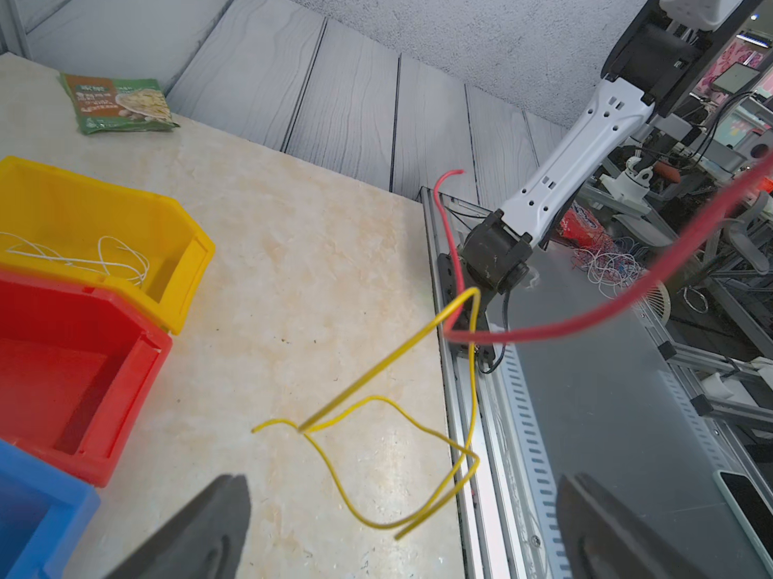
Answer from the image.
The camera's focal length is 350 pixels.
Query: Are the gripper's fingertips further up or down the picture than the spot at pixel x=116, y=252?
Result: down
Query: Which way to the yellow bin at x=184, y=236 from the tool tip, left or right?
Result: left
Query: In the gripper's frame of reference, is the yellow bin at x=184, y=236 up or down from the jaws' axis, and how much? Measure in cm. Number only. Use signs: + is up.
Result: -3.9
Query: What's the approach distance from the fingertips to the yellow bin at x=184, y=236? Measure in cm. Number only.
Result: 30.0
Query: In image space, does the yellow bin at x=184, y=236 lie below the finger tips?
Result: no
